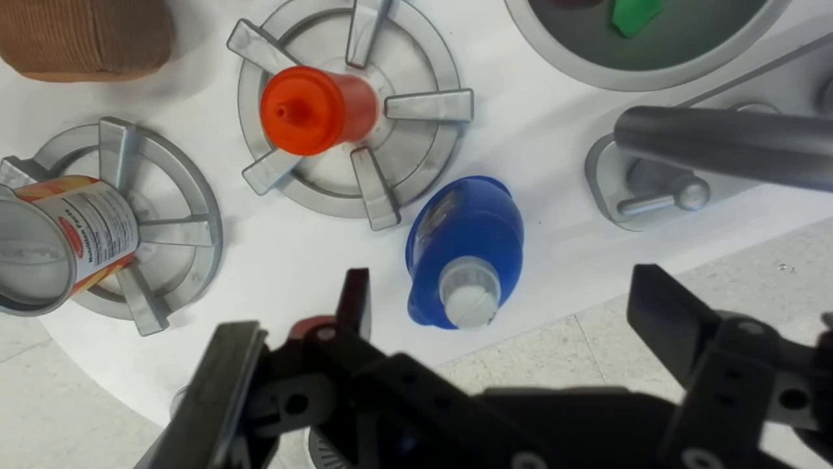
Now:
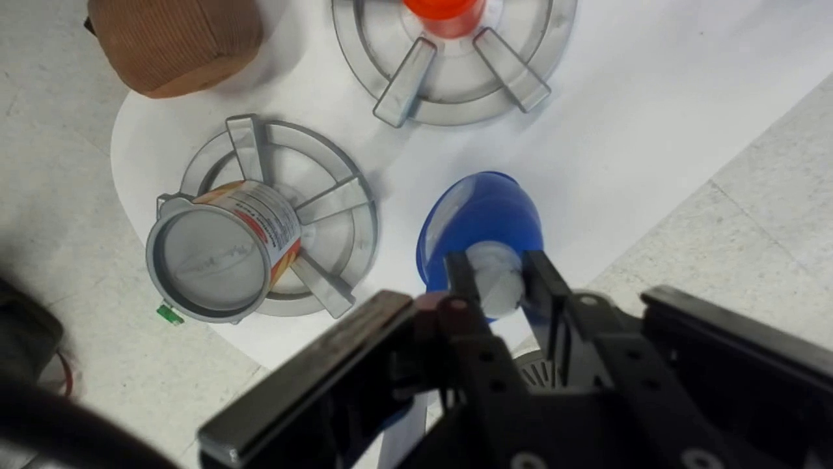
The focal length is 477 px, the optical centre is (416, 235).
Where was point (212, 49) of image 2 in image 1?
[96, 65]
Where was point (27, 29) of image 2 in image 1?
out of view
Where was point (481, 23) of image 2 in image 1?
[366, 138]
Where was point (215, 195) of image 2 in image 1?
[50, 192]
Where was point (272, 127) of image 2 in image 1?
[147, 141]
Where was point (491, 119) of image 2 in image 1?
[346, 218]
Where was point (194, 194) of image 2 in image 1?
[46, 168]
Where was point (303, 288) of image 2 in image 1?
[124, 296]
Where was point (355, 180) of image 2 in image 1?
[205, 222]
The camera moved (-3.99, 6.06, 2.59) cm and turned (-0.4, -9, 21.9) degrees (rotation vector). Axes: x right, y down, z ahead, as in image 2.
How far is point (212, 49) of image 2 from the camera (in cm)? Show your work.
Match in image 1: (96, 65)
Lens distortion: small
Without the rotation = (96, 65) rotated by (0.4, 9, -21.9) degrees = (158, 184)
Disparity in y = 184 - 49 = 135 px
Pixels from centre = 184 - 235 = -51 px
Depth = (focal length × move down - pixels from centre × move ahead) / disparity = (477 × 6.06 - (-51) × 2.59) / 135 = (2890.62 - (-132.09)) / 135 = 3022.71 / 135 = 22.4 cm
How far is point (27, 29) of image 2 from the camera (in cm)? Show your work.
Match in image 1: out of view, so can't triangulate
Estimated depth ≈ 73.3 cm
